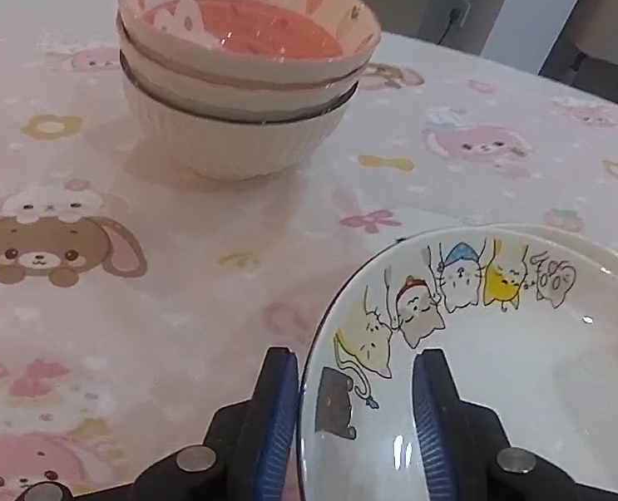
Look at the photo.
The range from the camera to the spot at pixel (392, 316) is 17.9 cm.
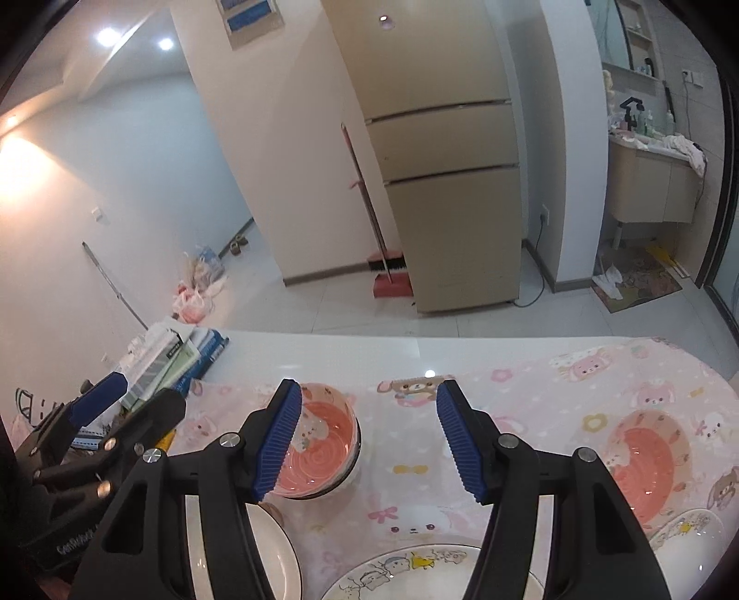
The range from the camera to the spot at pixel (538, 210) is 124.9 cm.
